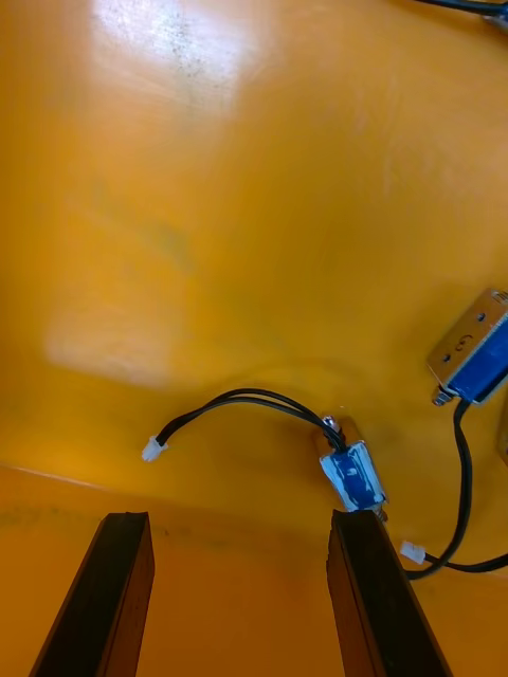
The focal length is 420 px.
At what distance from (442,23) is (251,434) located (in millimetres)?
124

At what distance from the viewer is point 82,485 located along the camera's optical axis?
0.155m

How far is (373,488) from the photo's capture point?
13.7 cm

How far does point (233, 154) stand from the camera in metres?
0.105

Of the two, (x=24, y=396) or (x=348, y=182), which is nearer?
(x=348, y=182)

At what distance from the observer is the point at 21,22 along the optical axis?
0.306 feet

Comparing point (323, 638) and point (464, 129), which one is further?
point (323, 638)

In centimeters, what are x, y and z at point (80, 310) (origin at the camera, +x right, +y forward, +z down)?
(-4.9, 12.4, -0.5)

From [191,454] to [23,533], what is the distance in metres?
0.060

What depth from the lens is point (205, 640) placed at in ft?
0.410

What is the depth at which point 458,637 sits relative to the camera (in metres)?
0.150

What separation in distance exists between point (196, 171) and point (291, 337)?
5.5 centimetres

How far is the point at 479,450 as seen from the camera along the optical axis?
0.479ft

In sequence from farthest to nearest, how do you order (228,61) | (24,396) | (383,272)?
(24,396) > (383,272) > (228,61)

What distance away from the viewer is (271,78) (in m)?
0.097

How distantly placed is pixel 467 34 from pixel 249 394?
11.0 cm

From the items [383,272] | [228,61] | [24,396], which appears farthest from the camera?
[24,396]

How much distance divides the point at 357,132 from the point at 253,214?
3.2 centimetres

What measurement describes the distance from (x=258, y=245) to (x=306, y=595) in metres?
0.123

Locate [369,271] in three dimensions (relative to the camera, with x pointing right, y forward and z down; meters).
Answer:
(0.036, 0.118, -0.016)

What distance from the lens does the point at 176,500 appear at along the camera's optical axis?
0.517 ft

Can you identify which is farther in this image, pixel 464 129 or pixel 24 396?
pixel 24 396

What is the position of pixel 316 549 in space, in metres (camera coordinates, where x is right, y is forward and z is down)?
(0.029, 0.162, 0.087)
